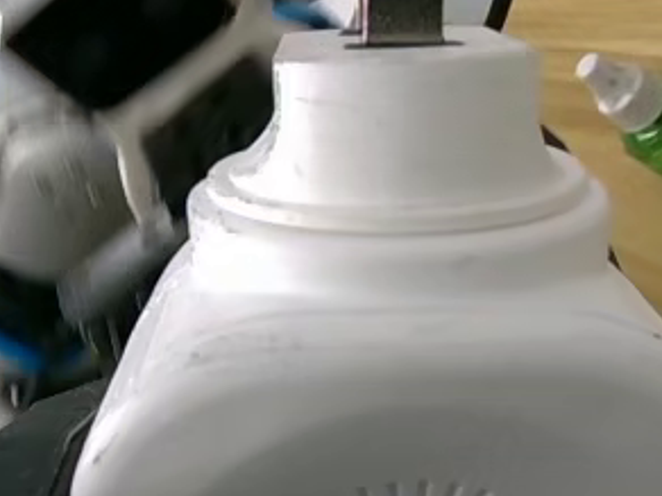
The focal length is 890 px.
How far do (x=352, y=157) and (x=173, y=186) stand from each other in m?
0.120

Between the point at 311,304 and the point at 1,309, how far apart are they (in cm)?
27.0

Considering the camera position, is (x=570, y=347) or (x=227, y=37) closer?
(x=570, y=347)

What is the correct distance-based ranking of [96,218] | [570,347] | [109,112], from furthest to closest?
[96,218] > [109,112] > [570,347]

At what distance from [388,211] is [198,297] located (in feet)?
0.060

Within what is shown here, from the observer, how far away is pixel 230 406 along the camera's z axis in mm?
64

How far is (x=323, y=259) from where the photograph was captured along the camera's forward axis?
68 millimetres

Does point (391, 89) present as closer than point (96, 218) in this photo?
Yes

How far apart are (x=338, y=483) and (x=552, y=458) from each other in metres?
0.016

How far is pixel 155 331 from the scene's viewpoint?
0.245 ft

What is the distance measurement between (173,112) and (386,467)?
12.9cm

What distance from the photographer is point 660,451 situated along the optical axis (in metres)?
0.066

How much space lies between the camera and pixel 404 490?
0.220ft

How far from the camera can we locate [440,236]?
67 mm

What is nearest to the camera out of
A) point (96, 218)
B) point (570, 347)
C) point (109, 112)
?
point (570, 347)

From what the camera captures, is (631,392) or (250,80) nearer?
(631,392)

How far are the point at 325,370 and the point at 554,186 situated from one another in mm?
24

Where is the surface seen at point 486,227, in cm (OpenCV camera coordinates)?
(1.2, -0.1, 6.8)

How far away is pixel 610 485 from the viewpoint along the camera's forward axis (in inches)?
2.62

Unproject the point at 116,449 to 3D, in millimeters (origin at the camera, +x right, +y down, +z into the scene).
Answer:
(-16, 15, 66)

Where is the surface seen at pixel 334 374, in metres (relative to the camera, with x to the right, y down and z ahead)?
(0.000, 0.009, 0.065)

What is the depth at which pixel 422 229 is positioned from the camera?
67 millimetres

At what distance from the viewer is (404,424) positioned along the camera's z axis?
0.065m
